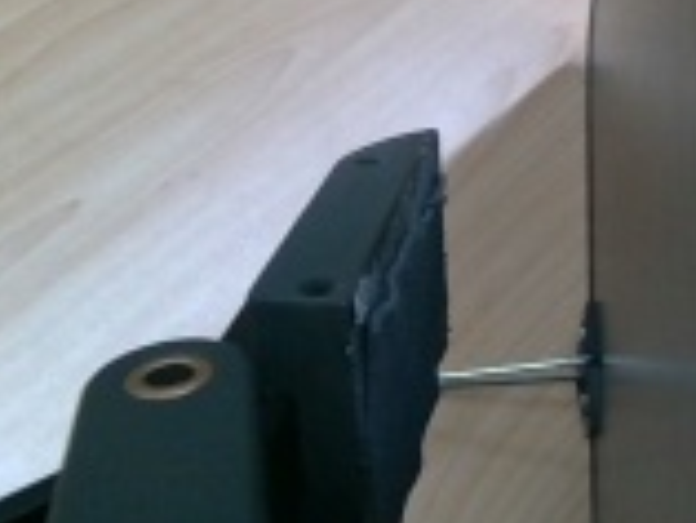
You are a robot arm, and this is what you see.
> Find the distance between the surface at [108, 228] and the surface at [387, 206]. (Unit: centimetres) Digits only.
28.2
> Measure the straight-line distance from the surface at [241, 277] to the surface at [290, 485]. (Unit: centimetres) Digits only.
28.1
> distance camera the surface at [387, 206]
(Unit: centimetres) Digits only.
9.2
